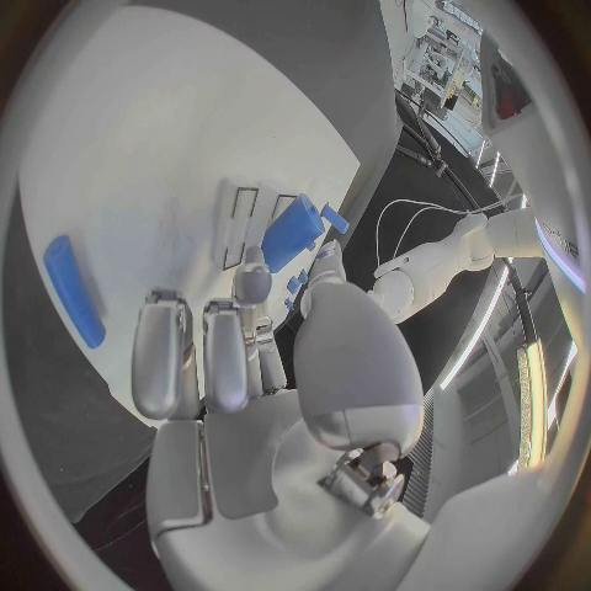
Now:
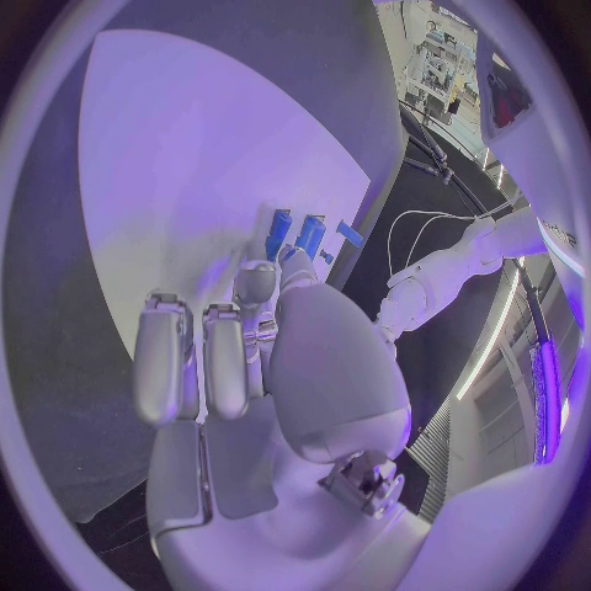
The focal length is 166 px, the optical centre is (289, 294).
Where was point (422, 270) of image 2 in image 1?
[411, 262]
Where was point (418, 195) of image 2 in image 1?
[409, 185]
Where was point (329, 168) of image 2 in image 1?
[314, 146]
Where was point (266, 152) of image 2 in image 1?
[235, 123]
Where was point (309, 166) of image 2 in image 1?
[290, 143]
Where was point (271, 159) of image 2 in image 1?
[242, 132]
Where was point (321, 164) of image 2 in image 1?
[305, 141]
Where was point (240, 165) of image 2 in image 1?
[202, 139]
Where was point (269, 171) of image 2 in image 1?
[239, 146]
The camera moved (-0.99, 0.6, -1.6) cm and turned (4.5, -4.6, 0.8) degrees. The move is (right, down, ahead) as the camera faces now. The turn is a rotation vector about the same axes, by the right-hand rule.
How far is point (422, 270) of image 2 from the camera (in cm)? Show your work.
Same point in image 1: (411, 262)
Lens distortion: too large to triangulate
Estimated depth ~ 30.6 cm
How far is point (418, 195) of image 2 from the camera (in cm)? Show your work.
Same point in image 1: (409, 185)
Lens distortion: too large to triangulate
Estimated depth ~ 52.2 cm
